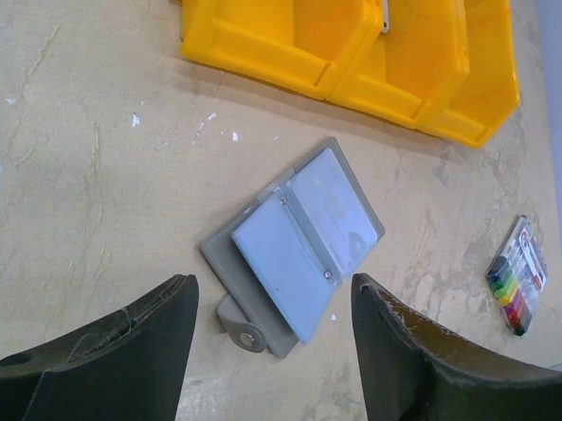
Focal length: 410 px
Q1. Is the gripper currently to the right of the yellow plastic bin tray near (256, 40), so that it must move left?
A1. Yes

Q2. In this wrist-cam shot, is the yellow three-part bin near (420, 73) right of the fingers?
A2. Yes

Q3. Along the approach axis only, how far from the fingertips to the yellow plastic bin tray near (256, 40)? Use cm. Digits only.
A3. 17.9

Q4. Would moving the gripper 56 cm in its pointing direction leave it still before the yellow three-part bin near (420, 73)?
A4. No

